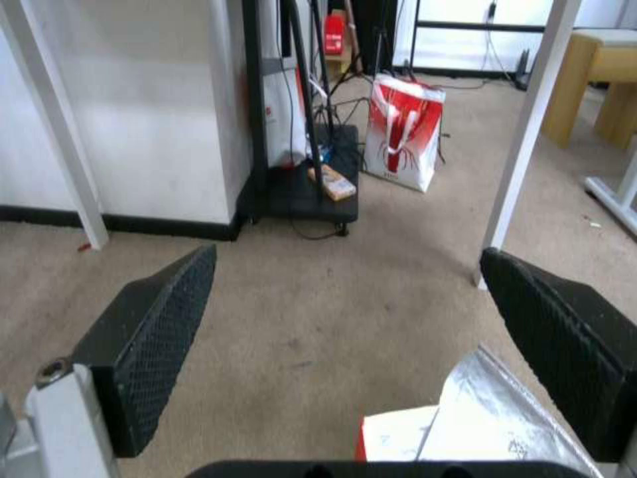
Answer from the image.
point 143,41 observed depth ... 82.5 cm
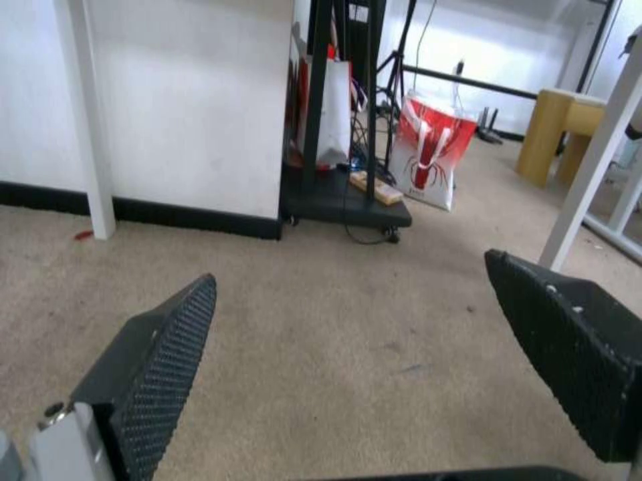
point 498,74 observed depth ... 280.9 cm
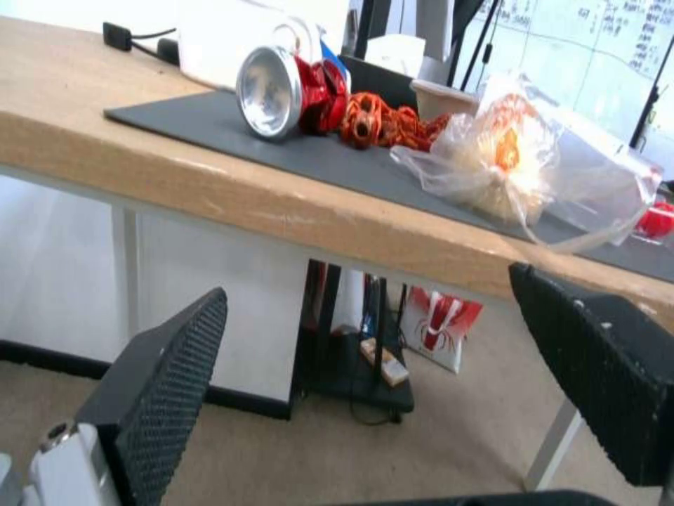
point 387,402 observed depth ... 110.4 cm
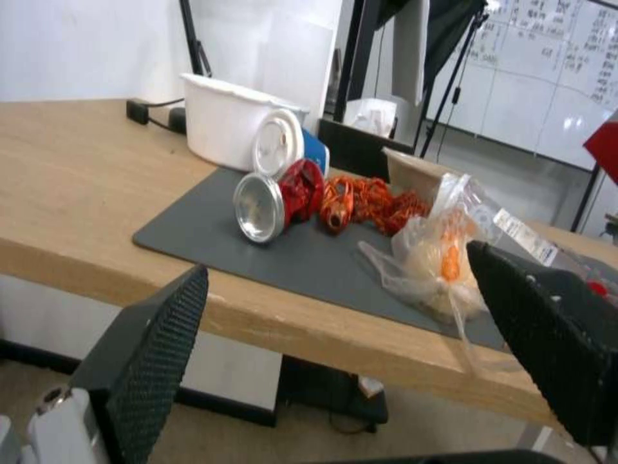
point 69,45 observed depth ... 76.5 cm
